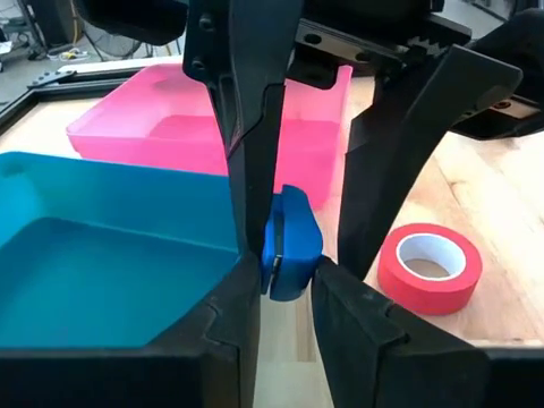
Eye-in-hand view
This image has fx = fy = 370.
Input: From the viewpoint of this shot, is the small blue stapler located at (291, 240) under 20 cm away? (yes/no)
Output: Yes
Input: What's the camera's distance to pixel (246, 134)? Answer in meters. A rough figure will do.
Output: 0.11 m
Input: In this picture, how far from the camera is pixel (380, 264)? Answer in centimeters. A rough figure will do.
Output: 26 cm
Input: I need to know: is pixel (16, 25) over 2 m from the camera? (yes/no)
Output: Yes
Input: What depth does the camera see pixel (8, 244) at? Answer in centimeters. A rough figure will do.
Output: 31 cm
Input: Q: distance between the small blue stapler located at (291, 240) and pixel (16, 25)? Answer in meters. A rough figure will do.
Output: 4.87 m
